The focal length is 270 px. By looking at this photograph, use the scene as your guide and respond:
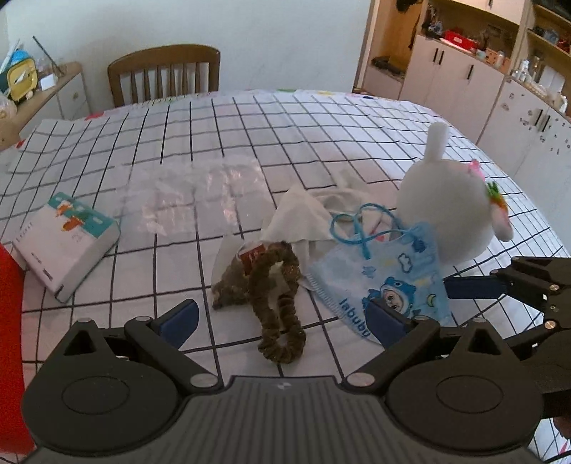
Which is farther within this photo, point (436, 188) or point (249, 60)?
point (249, 60)

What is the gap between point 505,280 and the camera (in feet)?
0.47

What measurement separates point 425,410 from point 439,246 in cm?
18.6

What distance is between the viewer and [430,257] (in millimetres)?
193

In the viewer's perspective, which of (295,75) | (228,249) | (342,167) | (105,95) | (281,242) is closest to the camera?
(281,242)

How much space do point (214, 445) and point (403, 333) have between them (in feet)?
0.26

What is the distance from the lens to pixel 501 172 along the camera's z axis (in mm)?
403

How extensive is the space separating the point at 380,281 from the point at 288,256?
0.246 ft

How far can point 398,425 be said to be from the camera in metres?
0.04

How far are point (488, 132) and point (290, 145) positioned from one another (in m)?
2.02

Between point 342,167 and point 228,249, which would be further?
point 342,167

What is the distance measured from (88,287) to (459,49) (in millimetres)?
2535

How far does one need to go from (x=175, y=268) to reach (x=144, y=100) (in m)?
1.00

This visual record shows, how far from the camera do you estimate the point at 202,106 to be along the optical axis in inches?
15.59

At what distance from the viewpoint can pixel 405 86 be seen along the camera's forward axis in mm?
2088

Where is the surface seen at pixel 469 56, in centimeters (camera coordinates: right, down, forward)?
(145.5, -141.8, 133.2)

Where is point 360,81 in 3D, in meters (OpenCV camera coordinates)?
(0.875, -1.779, 2.582)

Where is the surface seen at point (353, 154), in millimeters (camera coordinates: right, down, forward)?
(94, -112, 338)

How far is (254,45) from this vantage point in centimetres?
91.0

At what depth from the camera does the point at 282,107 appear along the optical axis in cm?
41.4

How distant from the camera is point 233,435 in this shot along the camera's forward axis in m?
0.04

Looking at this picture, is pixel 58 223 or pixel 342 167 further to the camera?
pixel 342 167

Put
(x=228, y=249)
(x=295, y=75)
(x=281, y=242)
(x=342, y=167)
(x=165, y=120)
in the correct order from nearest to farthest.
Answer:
(x=281, y=242) → (x=228, y=249) → (x=342, y=167) → (x=165, y=120) → (x=295, y=75)
